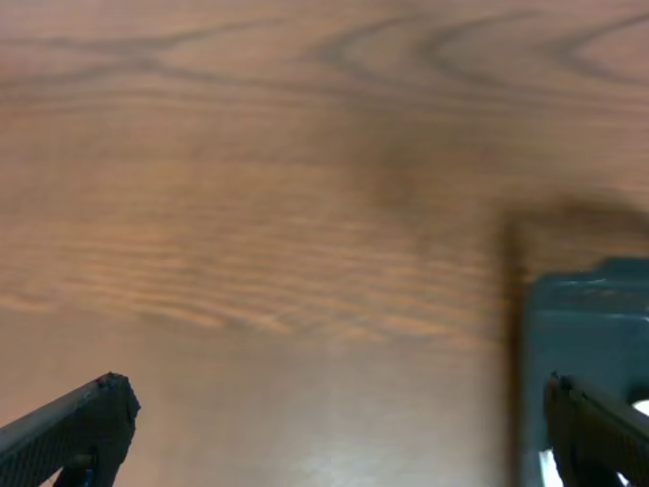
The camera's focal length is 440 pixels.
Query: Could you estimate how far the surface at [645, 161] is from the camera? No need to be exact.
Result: 33 centimeters
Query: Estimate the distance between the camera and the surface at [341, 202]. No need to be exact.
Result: 37 centimeters
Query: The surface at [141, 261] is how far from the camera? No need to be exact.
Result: 39 centimeters
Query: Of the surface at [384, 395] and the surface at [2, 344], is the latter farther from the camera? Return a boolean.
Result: true
